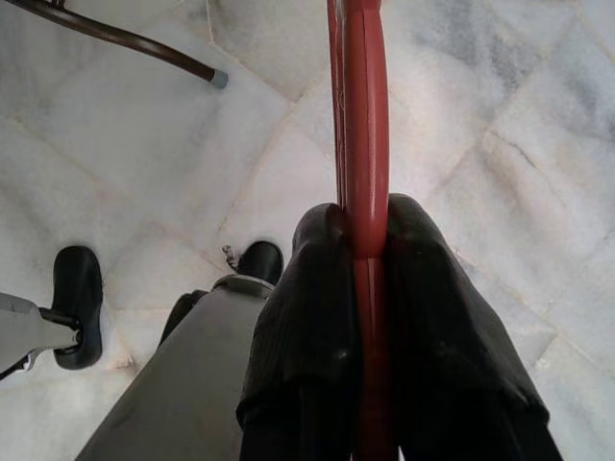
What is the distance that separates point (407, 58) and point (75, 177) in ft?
1.795

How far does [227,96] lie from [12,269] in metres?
0.419

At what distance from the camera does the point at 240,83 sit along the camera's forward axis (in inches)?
23.39

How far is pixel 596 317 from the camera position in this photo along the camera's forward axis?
2.182 ft

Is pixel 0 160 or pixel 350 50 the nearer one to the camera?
pixel 350 50

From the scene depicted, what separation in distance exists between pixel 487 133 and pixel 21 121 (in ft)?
2.376

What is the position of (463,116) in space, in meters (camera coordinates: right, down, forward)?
(0.252, -0.175, 0.623)

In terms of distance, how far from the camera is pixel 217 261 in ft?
1.984

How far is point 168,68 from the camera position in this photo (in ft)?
1.921

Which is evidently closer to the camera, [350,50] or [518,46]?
[350,50]

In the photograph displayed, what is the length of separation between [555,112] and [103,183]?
2.407 ft

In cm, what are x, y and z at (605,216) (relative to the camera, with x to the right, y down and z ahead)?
(50.7, -1.5, 65.5)

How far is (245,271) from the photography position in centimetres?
57.8

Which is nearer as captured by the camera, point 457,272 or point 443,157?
point 457,272

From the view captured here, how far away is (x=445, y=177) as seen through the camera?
2.052 ft

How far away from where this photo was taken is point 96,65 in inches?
22.92

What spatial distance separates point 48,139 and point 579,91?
84.9 cm

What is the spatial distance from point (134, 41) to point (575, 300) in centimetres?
78.7

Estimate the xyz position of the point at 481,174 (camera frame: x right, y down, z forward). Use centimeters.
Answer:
(28.5, -8.3, 63.0)

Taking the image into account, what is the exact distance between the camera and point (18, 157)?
1.915ft

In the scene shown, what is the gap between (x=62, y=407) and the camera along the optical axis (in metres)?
0.611
